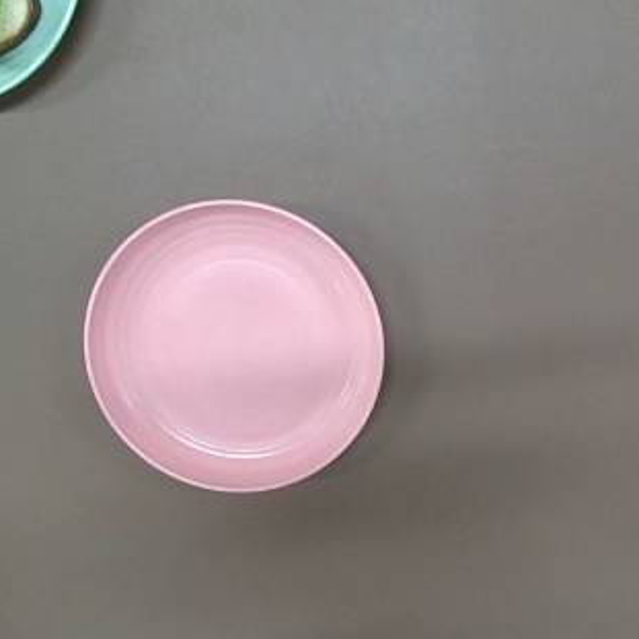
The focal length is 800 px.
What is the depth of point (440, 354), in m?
0.55
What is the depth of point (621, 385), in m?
0.56
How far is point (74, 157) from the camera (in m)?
0.52
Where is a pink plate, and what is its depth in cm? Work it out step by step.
Pixel: (233, 327)
Edges: (85, 346), (383, 346)
Apparent size = 383 - 85 = 298 px
Physical size ≈ 19.6 cm
Distance = focal length * physical size / apparent size = 800 * 19.6 / 298 = 52.6 cm
